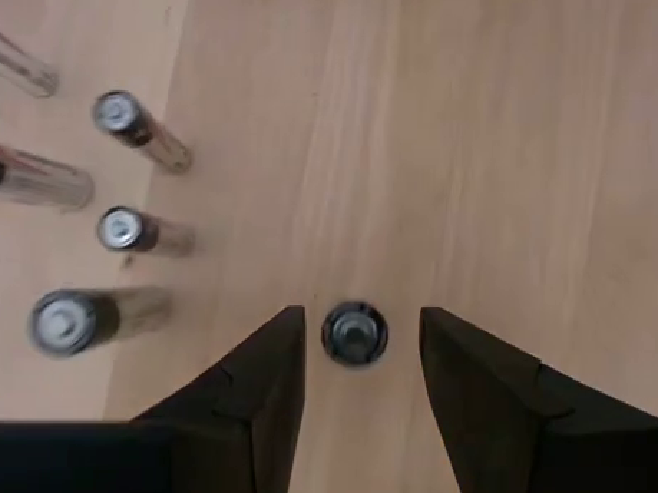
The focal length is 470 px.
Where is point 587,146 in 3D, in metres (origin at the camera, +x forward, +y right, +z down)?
(0.147, 0.082, -0.032)

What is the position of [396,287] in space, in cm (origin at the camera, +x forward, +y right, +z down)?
(14.5, 2.1, 1.3)

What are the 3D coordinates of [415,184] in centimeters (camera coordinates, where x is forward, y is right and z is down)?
(14.7, 2.7, -2.0)

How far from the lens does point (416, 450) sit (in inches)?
5.57

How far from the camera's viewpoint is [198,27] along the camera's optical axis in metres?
0.151

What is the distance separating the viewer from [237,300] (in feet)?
0.476

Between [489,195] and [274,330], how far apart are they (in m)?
0.090

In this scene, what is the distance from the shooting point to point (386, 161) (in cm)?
14.8

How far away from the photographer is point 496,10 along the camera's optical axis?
15.1 cm

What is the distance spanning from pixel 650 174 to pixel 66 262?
188 millimetres

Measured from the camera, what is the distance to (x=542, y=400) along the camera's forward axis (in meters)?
0.064

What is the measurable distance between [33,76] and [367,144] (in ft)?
0.341

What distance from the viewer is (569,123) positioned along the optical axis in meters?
0.148

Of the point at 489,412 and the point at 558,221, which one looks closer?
the point at 489,412

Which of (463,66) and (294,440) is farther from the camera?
(463,66)

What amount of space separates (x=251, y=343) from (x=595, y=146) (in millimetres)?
128

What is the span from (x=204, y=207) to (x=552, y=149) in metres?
0.112

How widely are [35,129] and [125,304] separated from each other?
7.5 centimetres

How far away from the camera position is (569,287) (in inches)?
5.69

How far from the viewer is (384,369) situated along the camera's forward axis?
14.3cm
